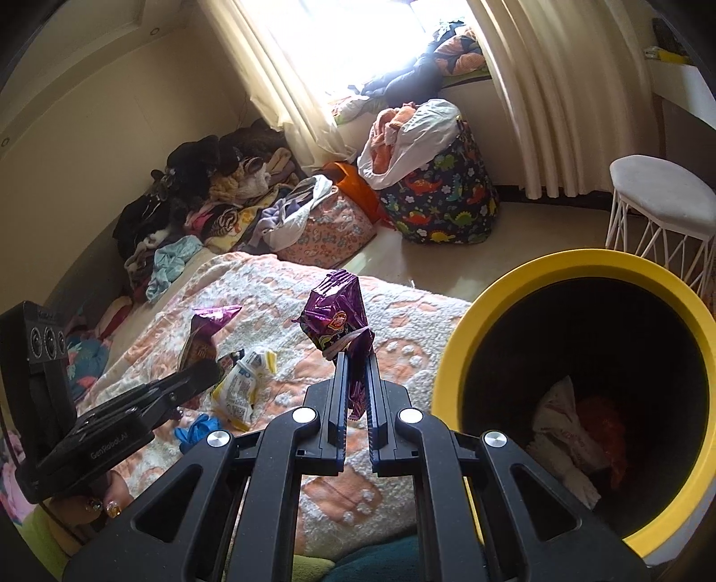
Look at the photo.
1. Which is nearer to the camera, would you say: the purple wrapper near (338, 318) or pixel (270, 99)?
the purple wrapper near (338, 318)
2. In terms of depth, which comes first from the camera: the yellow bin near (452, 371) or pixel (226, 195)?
the yellow bin near (452, 371)
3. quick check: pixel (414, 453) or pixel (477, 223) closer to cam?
pixel (414, 453)
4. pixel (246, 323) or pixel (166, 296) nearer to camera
pixel (246, 323)
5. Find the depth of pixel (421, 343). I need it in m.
roughly 0.256 m
